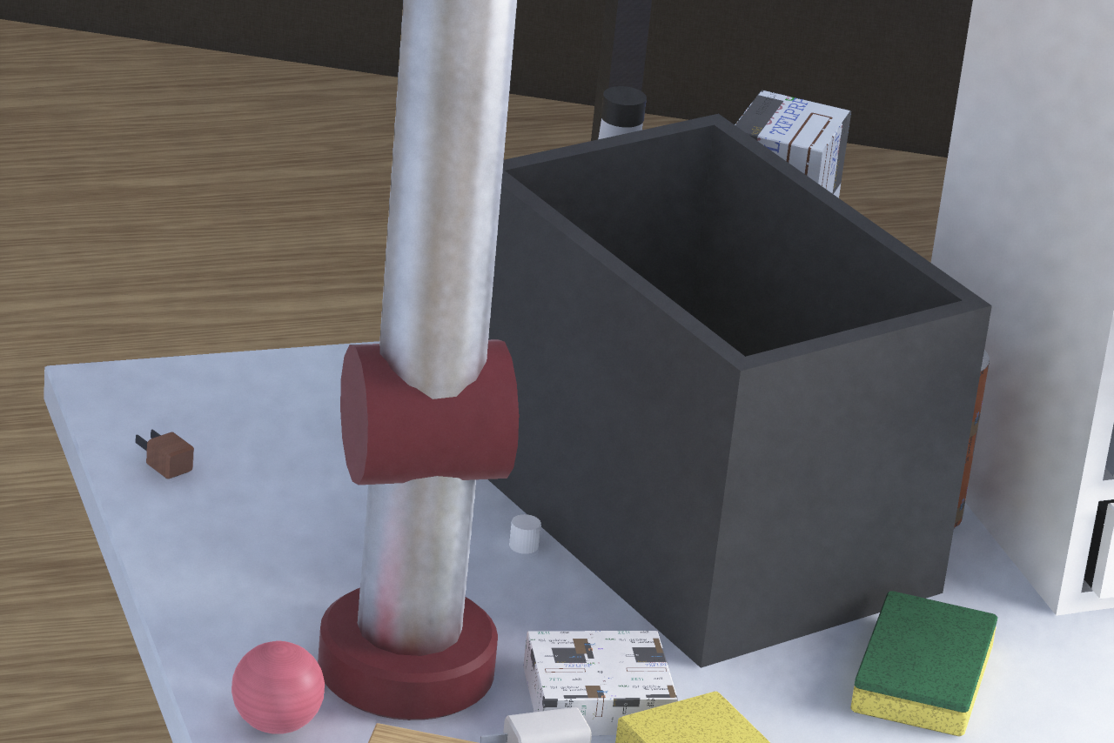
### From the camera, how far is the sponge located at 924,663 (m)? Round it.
Depth: 2.4 m.

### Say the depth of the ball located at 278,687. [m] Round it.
I'd estimate 2.3 m.

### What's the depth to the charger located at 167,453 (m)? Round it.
That's 2.5 m.

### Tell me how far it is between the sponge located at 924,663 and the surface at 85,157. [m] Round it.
It comes to 2.7 m.

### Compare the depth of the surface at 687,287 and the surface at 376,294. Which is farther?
The surface at 376,294 is the more distant one.

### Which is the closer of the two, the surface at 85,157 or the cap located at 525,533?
It's the cap located at 525,533.

